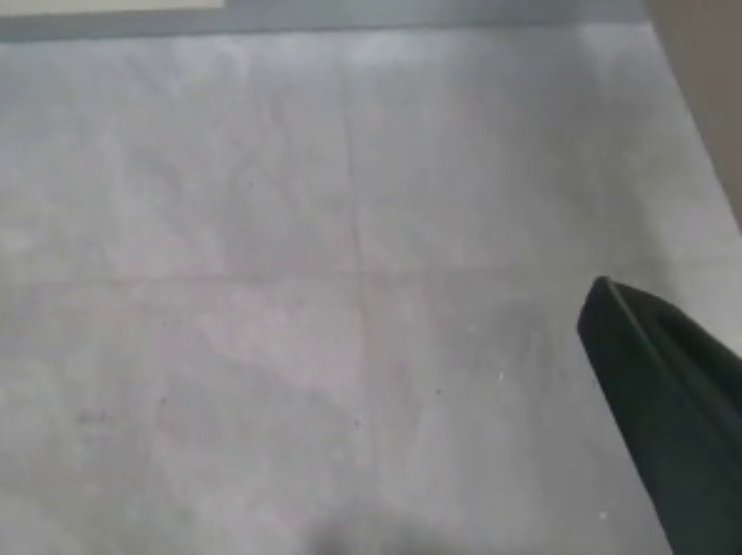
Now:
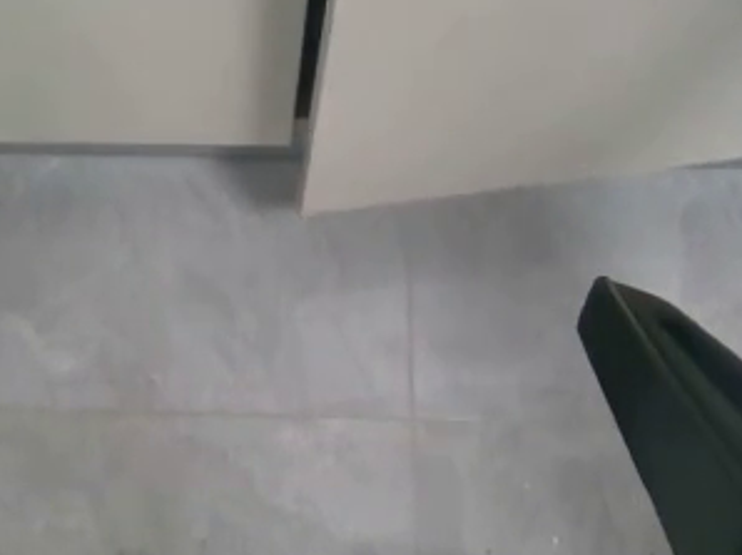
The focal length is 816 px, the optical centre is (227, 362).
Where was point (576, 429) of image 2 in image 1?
[518, 272]
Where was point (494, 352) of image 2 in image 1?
[436, 204]
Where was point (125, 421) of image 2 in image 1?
[80, 292]
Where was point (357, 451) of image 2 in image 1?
[308, 305]
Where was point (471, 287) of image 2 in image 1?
[412, 145]
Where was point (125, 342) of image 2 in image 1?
[76, 216]
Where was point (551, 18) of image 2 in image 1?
out of view
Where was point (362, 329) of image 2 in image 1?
[307, 191]
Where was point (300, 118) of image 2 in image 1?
out of view
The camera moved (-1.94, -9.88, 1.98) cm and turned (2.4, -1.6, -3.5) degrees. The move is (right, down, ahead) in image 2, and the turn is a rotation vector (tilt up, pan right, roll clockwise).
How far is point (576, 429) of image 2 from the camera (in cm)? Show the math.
In image 1: (518, 272)
Lens distortion: small
With the camera's turn undone = (518, 272) rotated by (-2.4, 1.6, 3.5) degrees = (547, 324)
Disparity in y = 324 − 429 = -105 px
Pixels from centre = 324 − 362 = -38 px
Depth = (focal length × move down − pixels from centre × move ahead) ÷ disparity = (816 × (-9.88) − (-38) × 1.98) ÷ (-105) = (-8062.08 − (-75.24)) ÷ (-105) = -7986.84 ÷ (-105) = 76.1 cm
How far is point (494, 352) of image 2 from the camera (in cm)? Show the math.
In image 1: (436, 204)
Lens distortion: small
With the camera's turn undone = (436, 204) rotated by (-2.4, 1.6, 3.5) degrees = (467, 252)
Disparity in y = 252 − 352 = -100 px
Pixels from centre = 252 − 362 = -110 px
Depth = (focal length × move down − pixels from centre × move ahead) ÷ disparity = (816 × (-9.88) − (-110) × 1.98) ÷ (-100) = (-8062.08 − (-217.8)) ÷ (-100) = -7844.28 ÷ (-100) = 78.4 cm
